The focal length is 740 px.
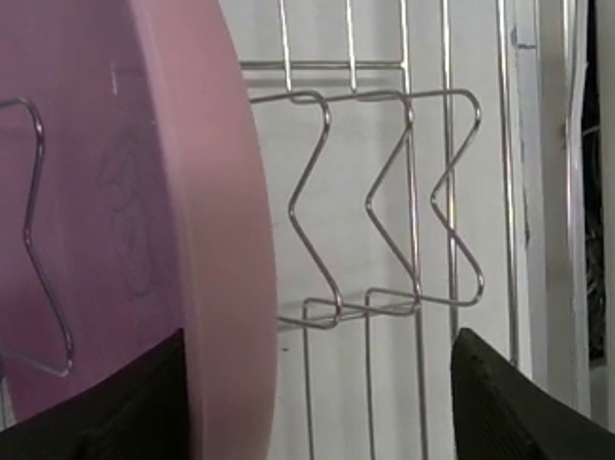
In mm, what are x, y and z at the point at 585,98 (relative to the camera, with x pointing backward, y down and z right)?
(-454, -82, 174)

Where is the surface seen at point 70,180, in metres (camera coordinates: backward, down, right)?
(-0.218, -0.014, -0.068)

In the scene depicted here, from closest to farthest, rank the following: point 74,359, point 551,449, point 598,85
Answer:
1. point 551,449
2. point 74,359
3. point 598,85

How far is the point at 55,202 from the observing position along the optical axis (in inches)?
8.84

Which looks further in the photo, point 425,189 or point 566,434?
point 425,189

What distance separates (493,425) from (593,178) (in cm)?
40.4

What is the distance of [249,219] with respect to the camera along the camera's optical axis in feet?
0.385

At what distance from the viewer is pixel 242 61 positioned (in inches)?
12.47

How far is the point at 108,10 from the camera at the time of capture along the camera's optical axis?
0.615 feet

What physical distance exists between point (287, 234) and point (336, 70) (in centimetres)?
7.7

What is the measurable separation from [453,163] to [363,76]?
59mm

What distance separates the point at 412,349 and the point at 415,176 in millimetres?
86

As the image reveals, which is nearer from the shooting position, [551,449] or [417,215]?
[551,449]

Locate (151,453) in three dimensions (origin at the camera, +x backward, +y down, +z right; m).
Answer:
(-0.108, 0.033, -0.023)

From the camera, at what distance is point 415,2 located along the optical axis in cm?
34.8

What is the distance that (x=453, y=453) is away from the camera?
38.0cm

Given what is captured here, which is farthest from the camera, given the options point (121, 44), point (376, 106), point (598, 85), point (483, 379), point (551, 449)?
point (598, 85)

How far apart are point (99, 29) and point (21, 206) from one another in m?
0.071

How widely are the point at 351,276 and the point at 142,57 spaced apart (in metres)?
0.246

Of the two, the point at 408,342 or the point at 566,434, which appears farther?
the point at 408,342

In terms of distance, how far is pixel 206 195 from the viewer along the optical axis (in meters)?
0.111

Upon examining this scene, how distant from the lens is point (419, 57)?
0.352 metres

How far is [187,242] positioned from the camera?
10.9 cm
